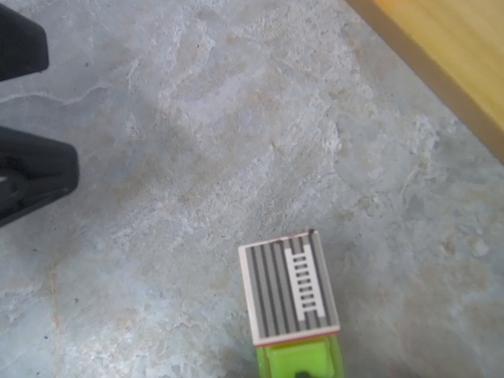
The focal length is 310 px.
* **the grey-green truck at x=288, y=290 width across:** 26 mm
